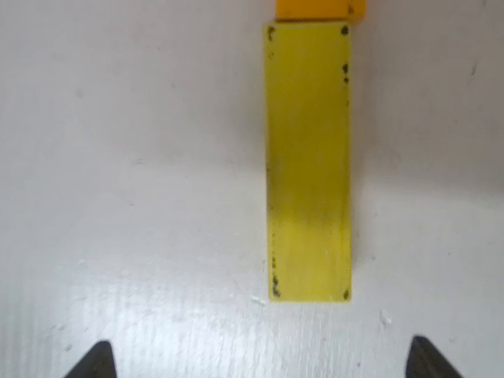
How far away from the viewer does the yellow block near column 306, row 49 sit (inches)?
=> Maybe 4.6 inches.
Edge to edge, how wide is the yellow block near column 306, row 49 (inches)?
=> I'd estimate 1.0 inches.
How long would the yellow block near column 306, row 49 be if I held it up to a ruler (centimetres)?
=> About 8.1 centimetres.
